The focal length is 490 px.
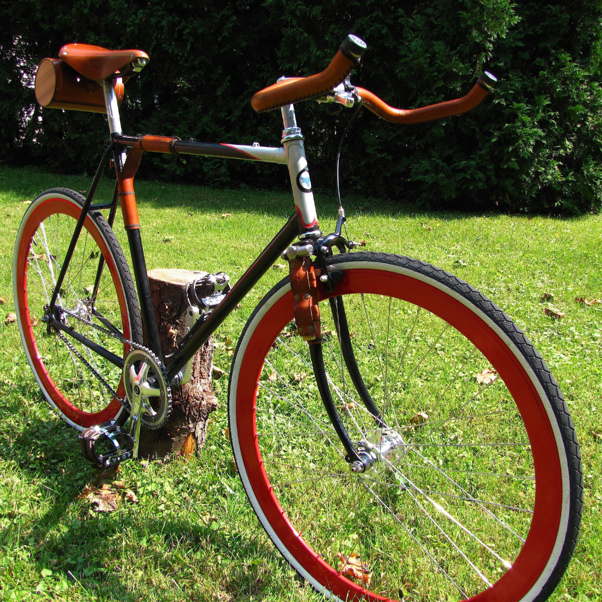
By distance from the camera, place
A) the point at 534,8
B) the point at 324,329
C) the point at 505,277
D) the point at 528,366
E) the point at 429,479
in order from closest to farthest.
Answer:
the point at 528,366 → the point at 429,479 → the point at 324,329 → the point at 505,277 → the point at 534,8

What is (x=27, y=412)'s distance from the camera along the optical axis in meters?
2.54

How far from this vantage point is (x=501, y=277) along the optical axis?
428 cm

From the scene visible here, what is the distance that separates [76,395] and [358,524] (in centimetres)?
165

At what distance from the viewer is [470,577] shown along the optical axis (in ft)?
5.45

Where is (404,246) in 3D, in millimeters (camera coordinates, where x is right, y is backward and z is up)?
(1078, -5129, 566)

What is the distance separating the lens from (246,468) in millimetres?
1643

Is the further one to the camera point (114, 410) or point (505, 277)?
point (505, 277)

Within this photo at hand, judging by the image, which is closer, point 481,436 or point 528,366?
point 528,366

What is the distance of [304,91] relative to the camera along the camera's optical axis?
1.13 m

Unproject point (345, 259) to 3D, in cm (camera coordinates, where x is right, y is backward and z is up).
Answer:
(12, -134, 11)

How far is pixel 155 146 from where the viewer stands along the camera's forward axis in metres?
1.71

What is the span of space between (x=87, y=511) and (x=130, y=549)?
311 mm

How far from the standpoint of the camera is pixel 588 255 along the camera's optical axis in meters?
4.99

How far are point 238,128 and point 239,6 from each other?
1.95m

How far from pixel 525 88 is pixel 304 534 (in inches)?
260

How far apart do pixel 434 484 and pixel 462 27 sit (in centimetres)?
609

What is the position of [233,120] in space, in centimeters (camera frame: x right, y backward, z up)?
(-109, -805, 295)

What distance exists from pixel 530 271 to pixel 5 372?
4166mm

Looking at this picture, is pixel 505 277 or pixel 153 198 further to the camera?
pixel 153 198

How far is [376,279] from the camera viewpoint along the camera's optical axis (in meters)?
1.29

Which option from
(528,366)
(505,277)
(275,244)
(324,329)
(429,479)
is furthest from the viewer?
(505,277)

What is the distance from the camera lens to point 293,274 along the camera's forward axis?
1341 mm
